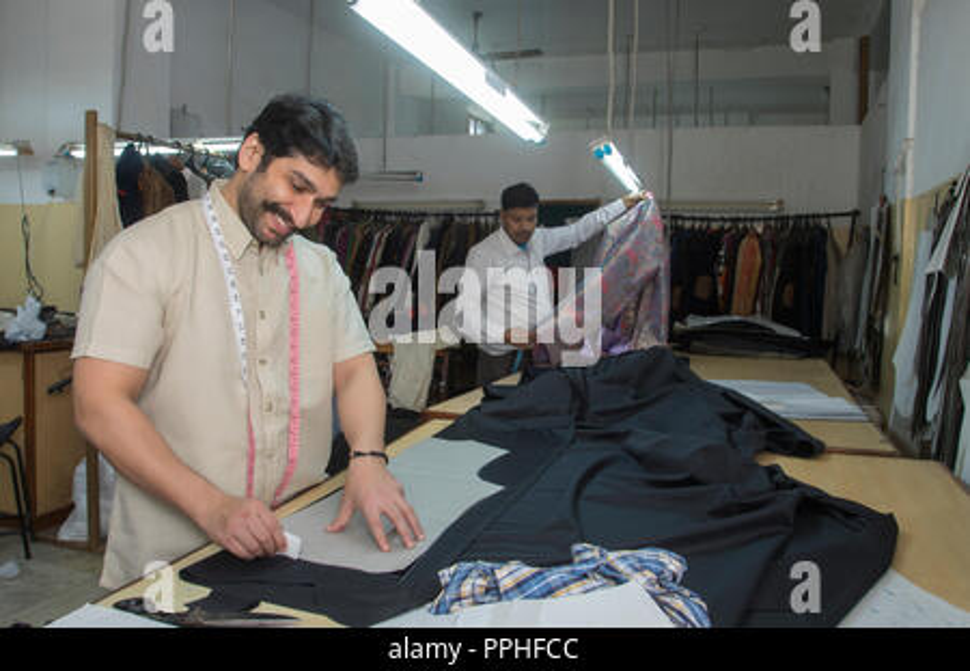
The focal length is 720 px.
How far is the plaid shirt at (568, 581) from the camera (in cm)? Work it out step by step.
Edge pixels: (428, 606), (710, 620)
Physical size ≈ 38.2 cm
Apparent size = √((710 − 428)² + (620 − 606)²) = 282 px
Depth = focal length × physical size ÷ apparent size = 720 × 38.2 ÷ 282 = 97.5 cm
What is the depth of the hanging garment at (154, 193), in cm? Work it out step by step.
Edge pixels: (145, 161), (151, 215)
Physical size ≈ 30.2 cm
Apparent size = √((151 − 145)² + (215 − 161)²) = 54 px
Depth = focal length × physical size ÷ apparent size = 720 × 30.2 ÷ 54 = 402.7 cm
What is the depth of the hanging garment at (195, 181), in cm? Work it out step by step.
Edge pixels: (187, 167), (195, 198)
Physical size ≈ 19.9 cm
Apparent size = √((195 − 187)² + (198 − 167)²) = 32 px
Depth = focal length × physical size ÷ apparent size = 720 × 19.9 ÷ 32 = 447.7 cm
